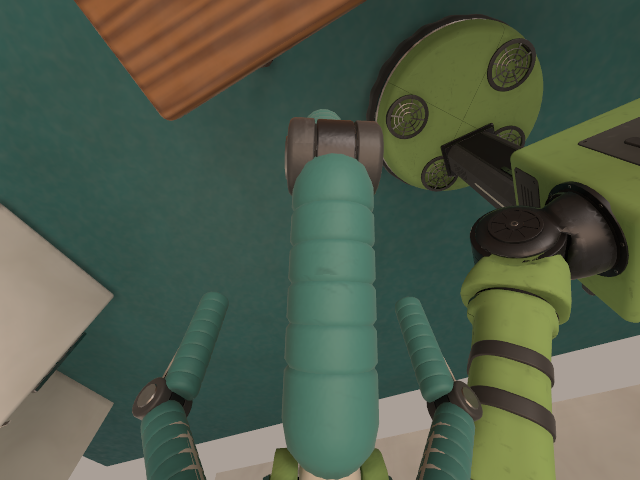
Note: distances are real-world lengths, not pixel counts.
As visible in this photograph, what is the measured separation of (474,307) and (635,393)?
10.390 feet

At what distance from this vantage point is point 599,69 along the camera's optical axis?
3.458 feet

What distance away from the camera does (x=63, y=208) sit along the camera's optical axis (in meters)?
1.384

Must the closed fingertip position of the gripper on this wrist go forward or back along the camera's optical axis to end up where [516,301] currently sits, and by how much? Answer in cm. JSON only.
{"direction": "forward", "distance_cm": 14.9}

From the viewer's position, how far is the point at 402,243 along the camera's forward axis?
4.884ft

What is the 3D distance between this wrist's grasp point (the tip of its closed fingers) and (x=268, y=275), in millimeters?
1525

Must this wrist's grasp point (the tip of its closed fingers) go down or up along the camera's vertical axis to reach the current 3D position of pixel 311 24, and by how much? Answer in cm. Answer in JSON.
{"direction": "up", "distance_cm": 29.1}

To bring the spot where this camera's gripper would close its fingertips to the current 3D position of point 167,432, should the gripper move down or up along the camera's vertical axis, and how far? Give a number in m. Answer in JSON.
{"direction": "down", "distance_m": 0.052}

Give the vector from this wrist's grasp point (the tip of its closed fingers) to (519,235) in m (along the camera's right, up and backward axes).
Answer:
(0.228, 0.014, -0.185)

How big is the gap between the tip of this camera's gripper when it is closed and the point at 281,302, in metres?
1.663

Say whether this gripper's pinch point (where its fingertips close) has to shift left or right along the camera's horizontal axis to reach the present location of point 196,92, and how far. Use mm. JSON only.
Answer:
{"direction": "left", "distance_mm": 179}

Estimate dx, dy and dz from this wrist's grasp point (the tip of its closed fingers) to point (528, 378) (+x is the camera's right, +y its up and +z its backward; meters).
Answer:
(0.177, -0.107, -0.103)

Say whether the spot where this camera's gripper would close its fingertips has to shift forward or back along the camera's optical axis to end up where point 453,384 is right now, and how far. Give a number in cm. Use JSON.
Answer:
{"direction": "back", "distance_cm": 2.1}

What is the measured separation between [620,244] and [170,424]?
41.3cm

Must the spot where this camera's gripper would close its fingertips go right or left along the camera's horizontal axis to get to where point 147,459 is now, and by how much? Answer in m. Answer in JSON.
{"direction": "left", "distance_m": 0.050}

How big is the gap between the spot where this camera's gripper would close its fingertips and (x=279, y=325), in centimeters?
182.6

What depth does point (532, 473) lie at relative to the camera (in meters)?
0.196

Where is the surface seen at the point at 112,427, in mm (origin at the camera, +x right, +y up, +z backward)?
(-1967, -1778, -2646)

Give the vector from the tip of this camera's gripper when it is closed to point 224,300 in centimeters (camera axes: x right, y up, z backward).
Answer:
(-4.6, -2.2, -0.9)

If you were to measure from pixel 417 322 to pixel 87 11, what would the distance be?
1.742 feet
